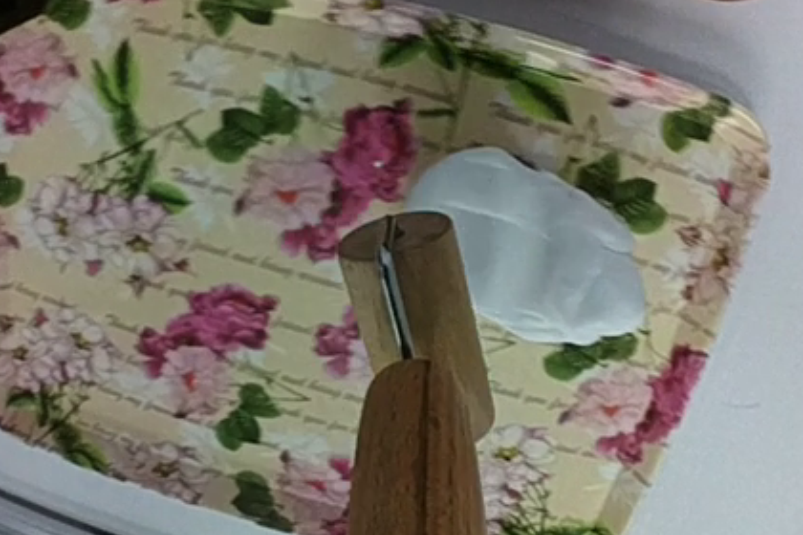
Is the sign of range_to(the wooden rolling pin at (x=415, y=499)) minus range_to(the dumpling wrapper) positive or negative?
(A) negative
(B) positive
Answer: A
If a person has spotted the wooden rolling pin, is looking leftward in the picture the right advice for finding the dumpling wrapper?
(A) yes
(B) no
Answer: B
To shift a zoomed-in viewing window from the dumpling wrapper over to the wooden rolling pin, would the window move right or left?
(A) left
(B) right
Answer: A
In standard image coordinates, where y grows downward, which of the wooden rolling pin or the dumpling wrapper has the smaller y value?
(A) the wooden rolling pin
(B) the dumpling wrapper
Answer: B
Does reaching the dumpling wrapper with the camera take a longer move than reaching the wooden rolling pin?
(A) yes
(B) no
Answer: A
